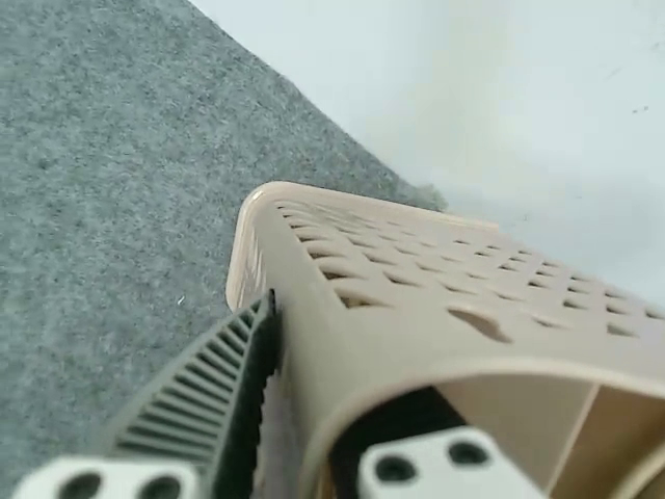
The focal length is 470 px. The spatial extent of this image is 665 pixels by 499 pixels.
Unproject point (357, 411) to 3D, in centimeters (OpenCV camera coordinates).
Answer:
(0.6, 2.7, 7.8)

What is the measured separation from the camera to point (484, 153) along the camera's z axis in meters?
0.240

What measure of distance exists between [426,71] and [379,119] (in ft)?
0.105

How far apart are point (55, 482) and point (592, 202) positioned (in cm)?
27.2

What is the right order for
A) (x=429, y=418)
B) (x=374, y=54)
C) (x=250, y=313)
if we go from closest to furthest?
(x=429, y=418), (x=250, y=313), (x=374, y=54)

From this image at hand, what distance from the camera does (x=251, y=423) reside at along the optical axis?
93 millimetres

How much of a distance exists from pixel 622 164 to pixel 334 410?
0.257m

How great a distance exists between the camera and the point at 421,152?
0.237 m

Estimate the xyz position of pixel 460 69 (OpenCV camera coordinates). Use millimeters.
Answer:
(68, -87, 232)

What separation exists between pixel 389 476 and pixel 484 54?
0.732ft

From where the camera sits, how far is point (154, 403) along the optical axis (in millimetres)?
87

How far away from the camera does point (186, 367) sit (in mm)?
98

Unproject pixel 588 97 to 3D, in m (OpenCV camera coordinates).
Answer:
(0.145, -0.082, 0.259)

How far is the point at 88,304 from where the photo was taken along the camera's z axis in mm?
213

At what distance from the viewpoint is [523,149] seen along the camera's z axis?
24.2cm

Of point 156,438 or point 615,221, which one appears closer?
point 156,438

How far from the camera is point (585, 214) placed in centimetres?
25.6

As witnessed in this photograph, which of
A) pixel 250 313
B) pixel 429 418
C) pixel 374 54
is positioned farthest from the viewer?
pixel 374 54

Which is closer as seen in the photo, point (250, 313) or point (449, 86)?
point (250, 313)

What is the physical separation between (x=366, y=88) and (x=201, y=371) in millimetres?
171

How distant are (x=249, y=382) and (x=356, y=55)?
0.574ft

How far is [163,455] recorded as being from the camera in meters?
0.077

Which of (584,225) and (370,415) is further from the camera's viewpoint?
(584,225)
